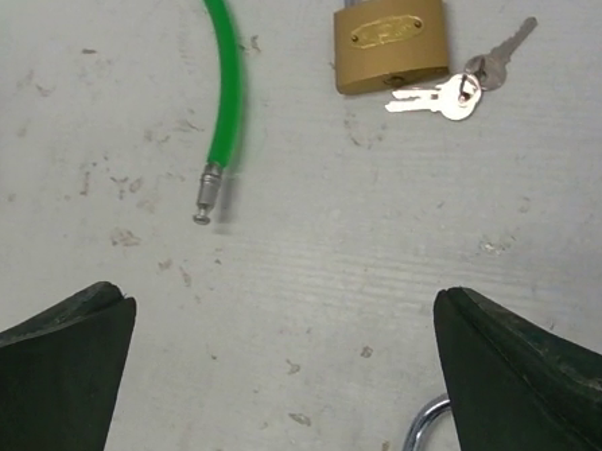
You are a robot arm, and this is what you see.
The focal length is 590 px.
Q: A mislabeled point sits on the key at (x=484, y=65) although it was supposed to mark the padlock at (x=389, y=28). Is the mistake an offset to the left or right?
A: Right
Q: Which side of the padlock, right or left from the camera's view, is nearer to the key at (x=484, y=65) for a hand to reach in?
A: Right
